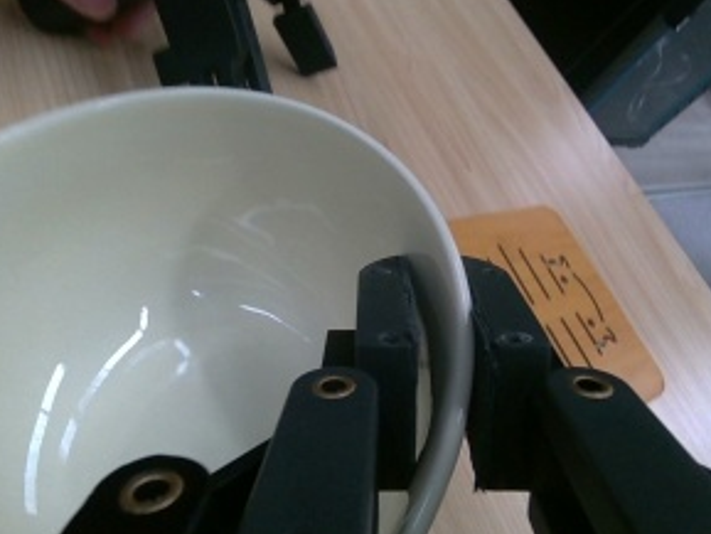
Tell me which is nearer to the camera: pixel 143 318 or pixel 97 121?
pixel 97 121

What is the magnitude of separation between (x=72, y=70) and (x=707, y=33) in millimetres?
1710

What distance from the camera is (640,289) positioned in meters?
0.36

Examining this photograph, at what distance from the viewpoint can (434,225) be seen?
0.337 feet

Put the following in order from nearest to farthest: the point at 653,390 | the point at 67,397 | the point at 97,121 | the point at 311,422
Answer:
the point at 311,422, the point at 97,121, the point at 67,397, the point at 653,390

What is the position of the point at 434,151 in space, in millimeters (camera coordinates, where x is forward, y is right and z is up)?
(346, 52, 75)

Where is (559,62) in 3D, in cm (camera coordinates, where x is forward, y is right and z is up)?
(135.4, 52.9, 52.9)

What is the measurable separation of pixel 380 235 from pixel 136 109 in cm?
6.8

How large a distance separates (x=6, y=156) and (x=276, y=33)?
22.0 cm

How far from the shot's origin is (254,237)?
0.564 feet

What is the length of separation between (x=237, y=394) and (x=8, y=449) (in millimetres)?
63

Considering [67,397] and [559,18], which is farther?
[559,18]

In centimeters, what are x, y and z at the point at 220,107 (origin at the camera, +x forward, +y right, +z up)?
(14.2, -3.5, 4.2)

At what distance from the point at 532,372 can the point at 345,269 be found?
0.309ft

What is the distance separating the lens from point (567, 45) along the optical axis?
132.9 cm

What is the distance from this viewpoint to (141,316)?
171 mm

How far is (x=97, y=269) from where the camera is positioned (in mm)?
161

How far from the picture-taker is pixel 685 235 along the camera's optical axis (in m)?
1.81

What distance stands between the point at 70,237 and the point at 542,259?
0.868 ft

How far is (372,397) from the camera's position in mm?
67

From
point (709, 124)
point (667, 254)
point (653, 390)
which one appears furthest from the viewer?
point (709, 124)

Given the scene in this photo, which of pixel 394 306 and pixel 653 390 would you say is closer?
pixel 394 306

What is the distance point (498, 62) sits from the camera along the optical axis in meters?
0.45
